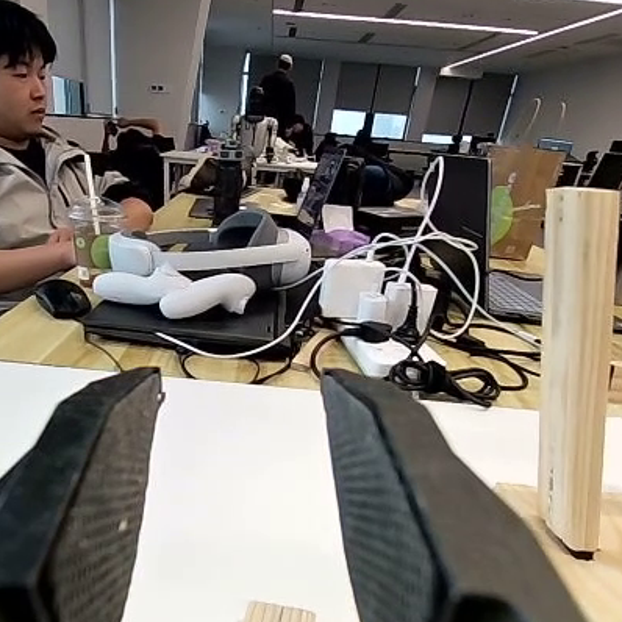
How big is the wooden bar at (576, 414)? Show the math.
Actual span ≈ 19.9 cm
Edge pixels: (572, 553), (583, 189)
Span in the image = √((583 - 572)² + (553 - 189)²) = 364 px
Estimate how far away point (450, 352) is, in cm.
64.6
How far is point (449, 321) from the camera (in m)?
0.760
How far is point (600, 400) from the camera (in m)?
0.243
